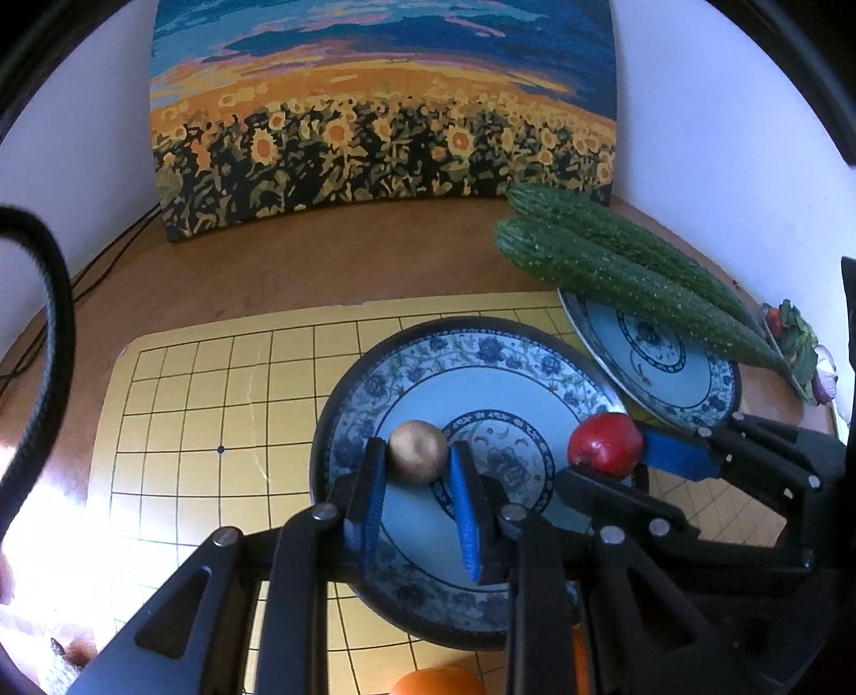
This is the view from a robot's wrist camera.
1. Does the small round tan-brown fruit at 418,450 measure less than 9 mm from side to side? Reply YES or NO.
NO
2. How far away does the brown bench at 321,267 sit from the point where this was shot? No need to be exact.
The depth is 204 mm.
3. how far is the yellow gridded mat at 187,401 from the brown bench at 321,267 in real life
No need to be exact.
The distance is about 120 mm.
